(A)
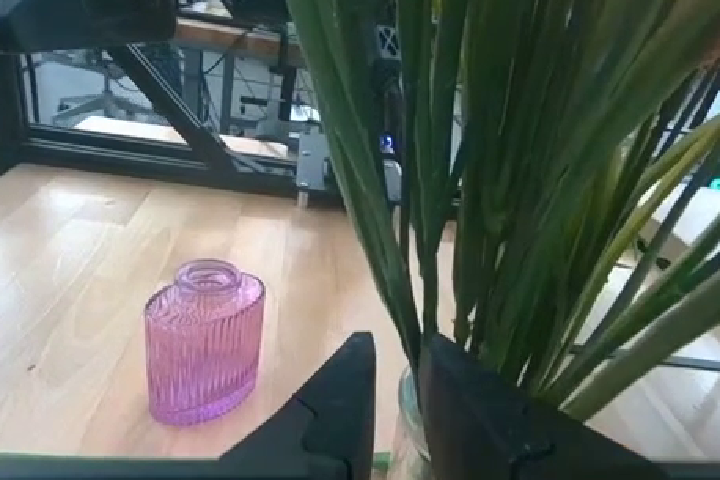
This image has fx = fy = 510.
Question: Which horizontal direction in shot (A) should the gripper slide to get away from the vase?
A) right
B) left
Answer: A

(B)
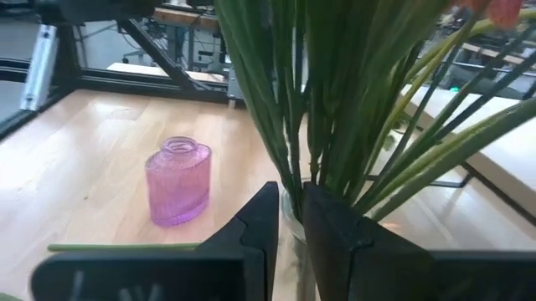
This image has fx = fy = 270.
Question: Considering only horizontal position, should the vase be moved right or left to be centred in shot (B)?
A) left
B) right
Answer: B

